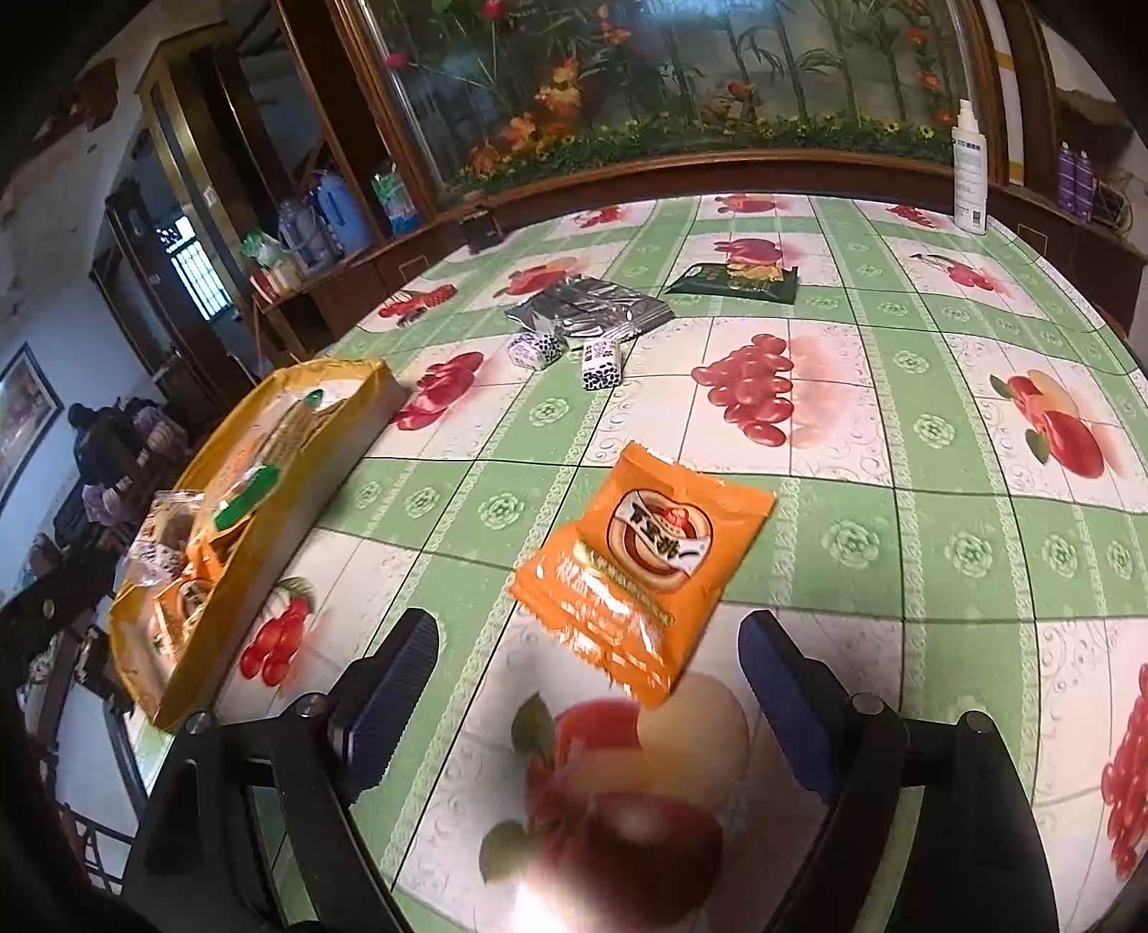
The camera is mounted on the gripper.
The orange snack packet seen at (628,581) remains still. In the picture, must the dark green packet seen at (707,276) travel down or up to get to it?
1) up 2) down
2)
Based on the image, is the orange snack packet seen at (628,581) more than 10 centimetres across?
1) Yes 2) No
2)
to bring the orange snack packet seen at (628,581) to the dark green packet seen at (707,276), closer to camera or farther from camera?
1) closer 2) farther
2)
